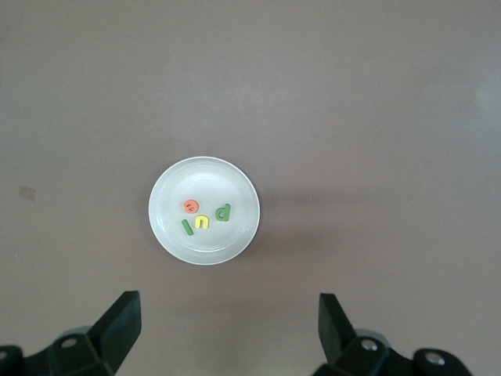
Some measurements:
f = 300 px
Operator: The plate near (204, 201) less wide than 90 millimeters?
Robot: Nope
